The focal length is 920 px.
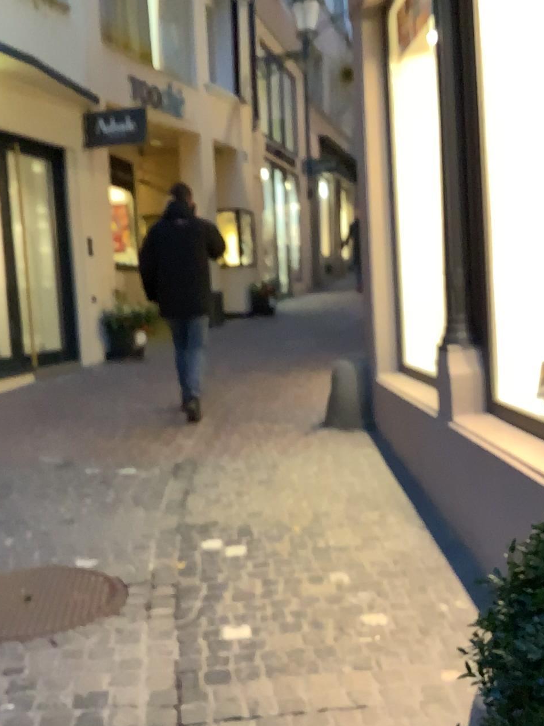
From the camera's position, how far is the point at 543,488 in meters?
2.86

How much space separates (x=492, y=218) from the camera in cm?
378

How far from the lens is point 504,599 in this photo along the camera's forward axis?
1110 mm

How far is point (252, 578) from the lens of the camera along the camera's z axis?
3559 millimetres

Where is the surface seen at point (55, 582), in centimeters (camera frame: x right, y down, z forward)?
(-85, 86, 355)

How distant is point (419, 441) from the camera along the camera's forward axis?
4.49 metres

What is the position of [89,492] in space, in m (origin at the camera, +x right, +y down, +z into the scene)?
(-0.96, 0.68, 4.77)

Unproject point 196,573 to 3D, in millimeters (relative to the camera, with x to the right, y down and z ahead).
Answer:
(-302, 845, 3642)

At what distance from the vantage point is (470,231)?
149 inches

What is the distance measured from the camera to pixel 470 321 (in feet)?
12.5

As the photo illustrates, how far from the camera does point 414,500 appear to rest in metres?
4.35

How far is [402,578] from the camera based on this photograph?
345 centimetres
